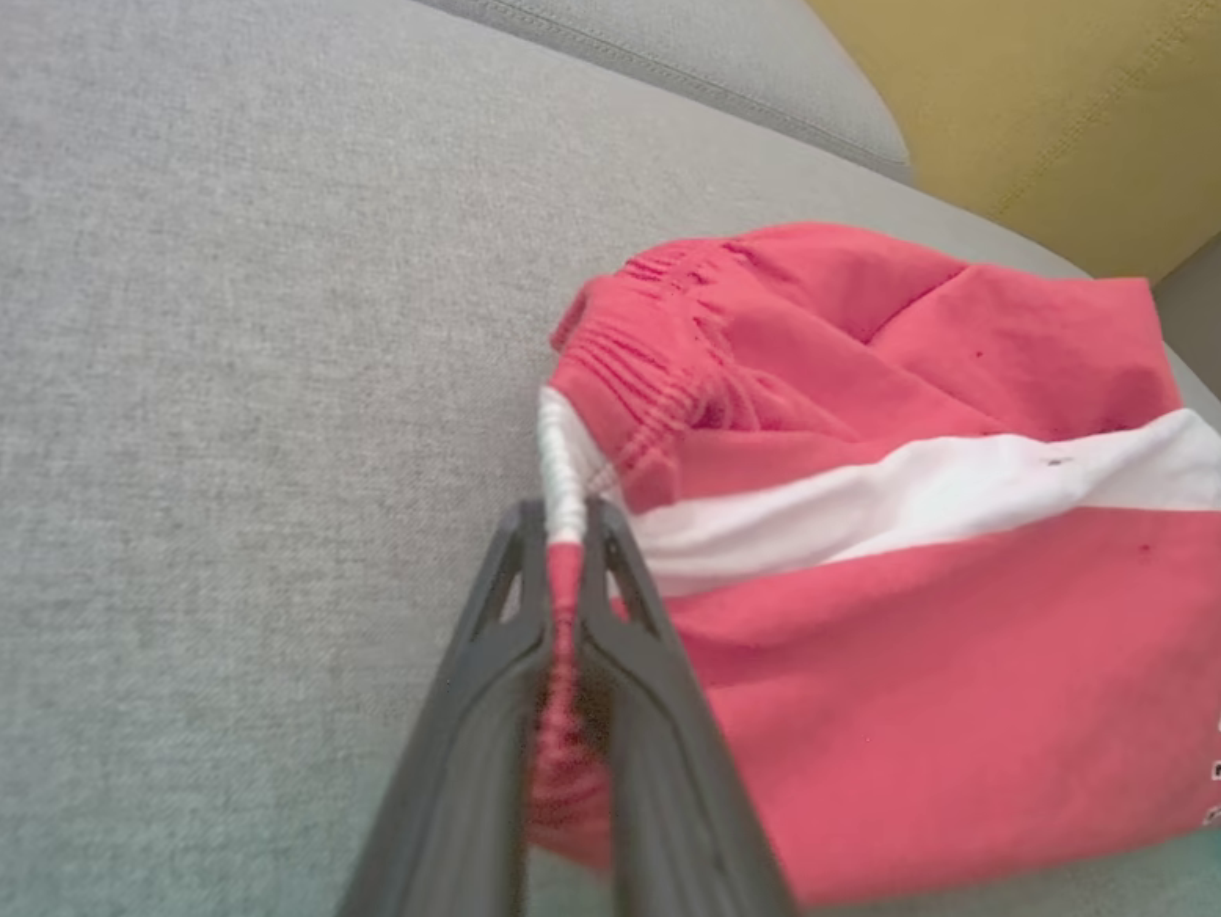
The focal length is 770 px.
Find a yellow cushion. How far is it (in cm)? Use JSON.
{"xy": [1044, 35], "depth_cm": 65.2}
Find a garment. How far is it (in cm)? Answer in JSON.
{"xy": [934, 617], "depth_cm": 15.0}
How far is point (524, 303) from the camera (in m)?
0.204
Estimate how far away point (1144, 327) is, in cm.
22.2
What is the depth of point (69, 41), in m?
0.189
